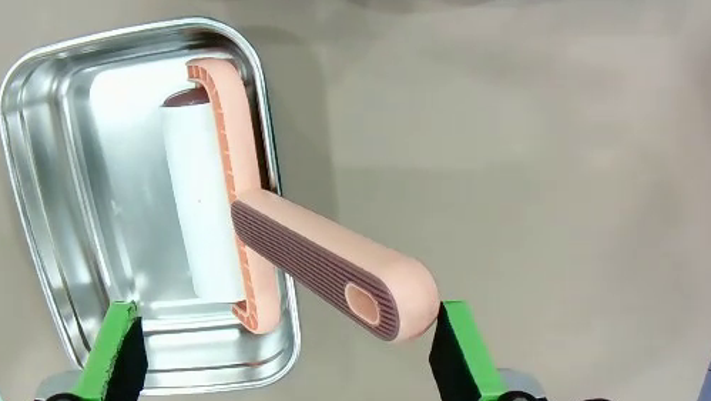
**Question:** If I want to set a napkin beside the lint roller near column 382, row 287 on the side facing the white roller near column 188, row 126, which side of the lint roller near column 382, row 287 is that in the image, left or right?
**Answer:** left

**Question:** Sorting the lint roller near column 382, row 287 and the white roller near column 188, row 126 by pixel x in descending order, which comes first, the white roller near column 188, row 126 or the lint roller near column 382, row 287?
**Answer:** the lint roller

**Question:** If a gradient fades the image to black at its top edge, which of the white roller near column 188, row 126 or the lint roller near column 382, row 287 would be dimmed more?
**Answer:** the white roller

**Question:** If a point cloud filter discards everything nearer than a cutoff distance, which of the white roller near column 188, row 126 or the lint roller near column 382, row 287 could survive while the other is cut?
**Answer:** the white roller

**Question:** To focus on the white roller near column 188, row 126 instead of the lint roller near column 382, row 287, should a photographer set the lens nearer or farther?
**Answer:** farther

